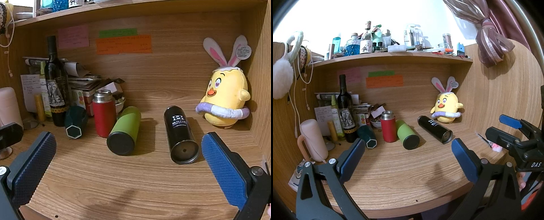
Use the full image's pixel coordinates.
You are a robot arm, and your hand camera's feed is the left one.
From the viewpoint of this photo, the green cup near (x=124, y=130) is 0.39 m away.
The z-distance from the camera to the black cup near (x=180, y=134) is 0.36 m.
By my estimate, the point at (x=211, y=204) is 0.25 m from the camera.
